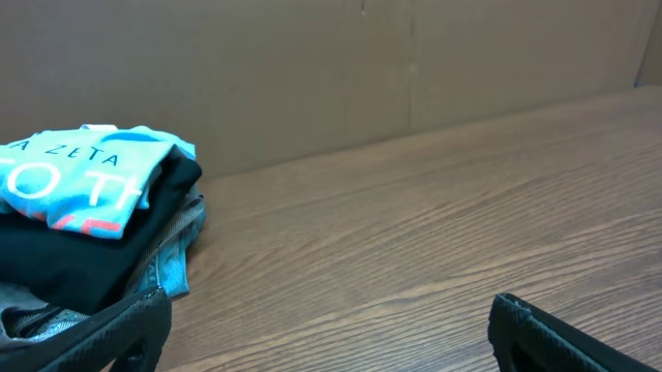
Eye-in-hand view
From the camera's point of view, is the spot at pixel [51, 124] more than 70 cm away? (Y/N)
N
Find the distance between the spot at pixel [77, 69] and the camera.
About 46.5 cm
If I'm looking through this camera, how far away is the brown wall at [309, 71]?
About 57.4 cm
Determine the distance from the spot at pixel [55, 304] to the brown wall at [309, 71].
About 46.1 cm
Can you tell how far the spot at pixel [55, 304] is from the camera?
About 27.2 cm
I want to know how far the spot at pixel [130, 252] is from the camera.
About 29.3 cm
